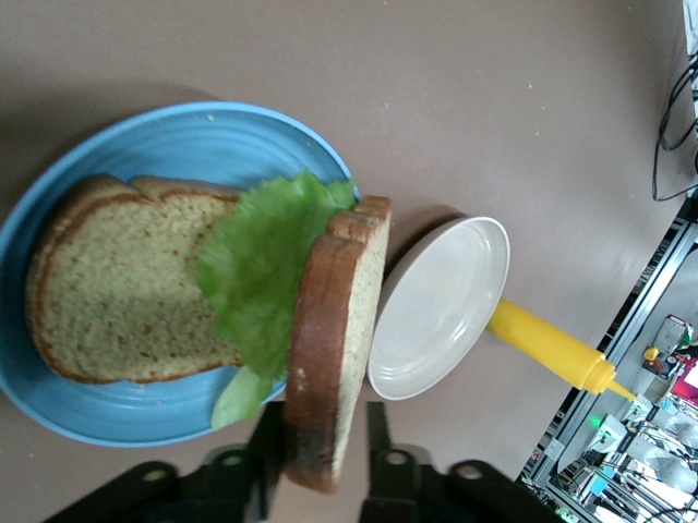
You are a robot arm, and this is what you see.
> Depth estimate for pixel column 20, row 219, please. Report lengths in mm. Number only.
163
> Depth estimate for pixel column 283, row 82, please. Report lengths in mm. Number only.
226
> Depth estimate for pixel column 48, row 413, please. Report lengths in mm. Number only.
205
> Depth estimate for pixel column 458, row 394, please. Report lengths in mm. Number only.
607
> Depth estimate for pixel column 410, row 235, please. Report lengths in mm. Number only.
360
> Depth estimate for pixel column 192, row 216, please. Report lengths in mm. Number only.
198
